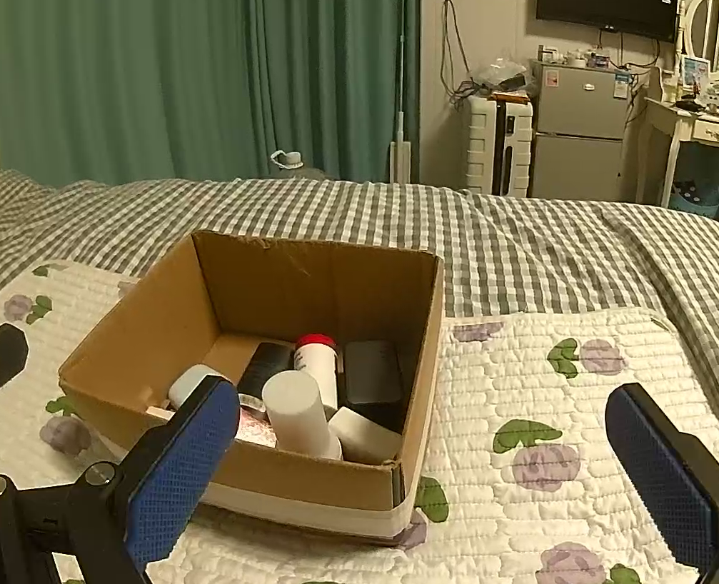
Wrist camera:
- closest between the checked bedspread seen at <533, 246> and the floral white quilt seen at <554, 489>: the floral white quilt
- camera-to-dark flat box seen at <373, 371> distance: 12.7 inches
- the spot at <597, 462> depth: 10.5 inches
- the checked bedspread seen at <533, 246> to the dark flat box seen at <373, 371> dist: 10.9 inches
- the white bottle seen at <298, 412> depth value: 8.8 inches
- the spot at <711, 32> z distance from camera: 53.0 inches
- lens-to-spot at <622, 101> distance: 58.9 inches
